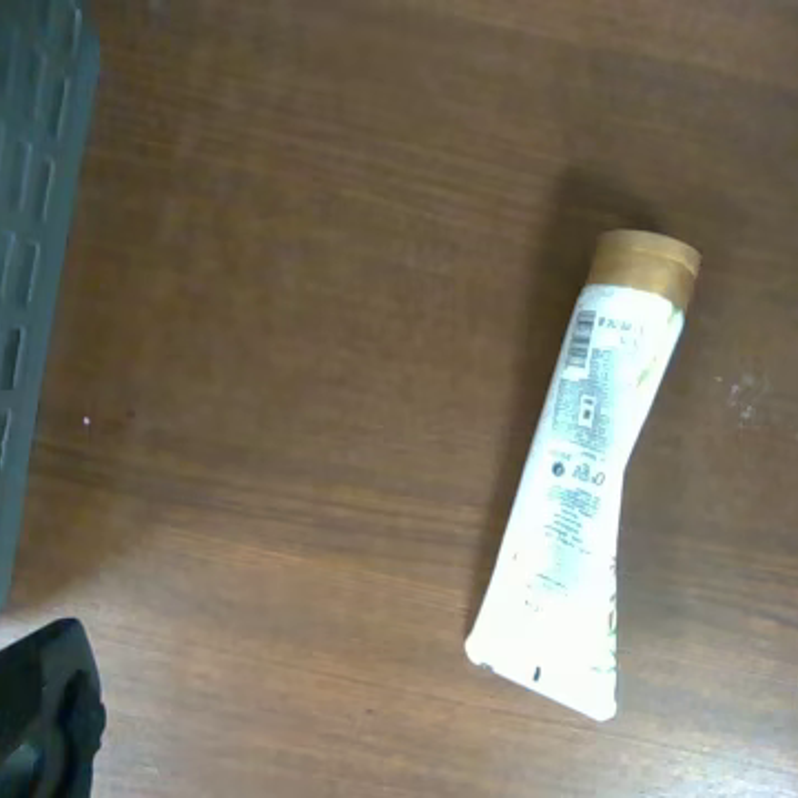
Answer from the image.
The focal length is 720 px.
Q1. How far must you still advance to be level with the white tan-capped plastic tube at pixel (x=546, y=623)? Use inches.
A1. Approx. 6.9 inches.

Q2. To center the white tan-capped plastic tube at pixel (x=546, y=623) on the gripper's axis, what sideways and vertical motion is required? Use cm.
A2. Right: 4.1 centimetres; down: 16.0 centimetres.

